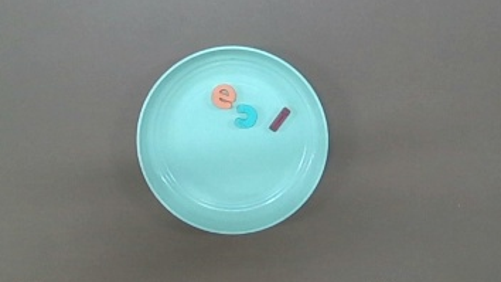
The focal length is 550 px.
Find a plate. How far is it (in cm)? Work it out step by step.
Location: (228, 173)
Edges: (137, 139), (327, 139)
Size in the image = 327 − 137 = 190 px
True size ≈ 19.6 cm
Distance = focal length × true size / size in the image = 550 × 19.6 / 190 = 56.7 cm
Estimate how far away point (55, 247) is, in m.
0.60
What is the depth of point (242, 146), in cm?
58.5
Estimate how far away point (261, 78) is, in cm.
57.6
